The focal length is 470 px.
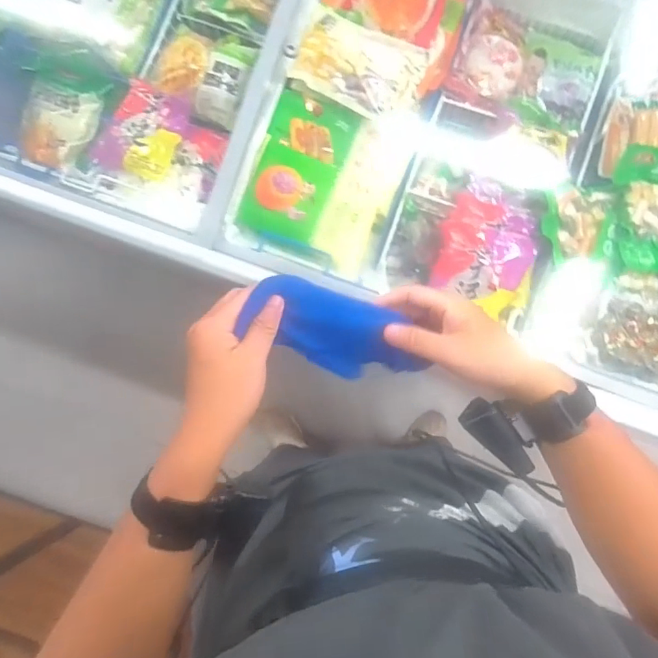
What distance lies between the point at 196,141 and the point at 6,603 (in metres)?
1.069

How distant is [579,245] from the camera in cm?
90.2

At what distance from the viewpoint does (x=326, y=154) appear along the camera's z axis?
0.913 meters

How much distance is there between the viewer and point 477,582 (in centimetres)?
30.6

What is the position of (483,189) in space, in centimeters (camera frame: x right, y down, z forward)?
(30.2, -27.3, 91.5)

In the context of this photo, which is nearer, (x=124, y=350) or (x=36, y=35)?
(x=36, y=35)

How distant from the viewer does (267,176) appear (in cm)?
83.0

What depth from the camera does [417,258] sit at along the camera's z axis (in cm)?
101.1

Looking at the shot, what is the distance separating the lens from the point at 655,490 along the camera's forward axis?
0.350 meters

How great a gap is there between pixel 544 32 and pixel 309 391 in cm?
111.9

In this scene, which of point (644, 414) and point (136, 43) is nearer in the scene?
point (644, 414)

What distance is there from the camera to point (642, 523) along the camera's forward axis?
355 millimetres

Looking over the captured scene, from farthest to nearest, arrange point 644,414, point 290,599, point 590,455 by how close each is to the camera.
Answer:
point 644,414 → point 590,455 → point 290,599

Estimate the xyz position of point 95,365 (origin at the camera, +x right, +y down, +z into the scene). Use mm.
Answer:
(-904, 142, 1812)

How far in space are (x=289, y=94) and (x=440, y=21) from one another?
32.4 centimetres

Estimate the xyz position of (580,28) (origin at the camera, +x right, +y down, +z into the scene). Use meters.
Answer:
(0.504, -0.603, 0.940)

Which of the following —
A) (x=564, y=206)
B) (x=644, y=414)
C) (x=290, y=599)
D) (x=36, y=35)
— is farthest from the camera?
(x=36, y=35)

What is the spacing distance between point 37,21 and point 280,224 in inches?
29.39

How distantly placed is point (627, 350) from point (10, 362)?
2092 mm

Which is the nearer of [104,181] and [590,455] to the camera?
[590,455]

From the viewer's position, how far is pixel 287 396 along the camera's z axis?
4.963 feet

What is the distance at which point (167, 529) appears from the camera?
0.333 metres

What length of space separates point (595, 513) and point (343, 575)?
8.24 inches
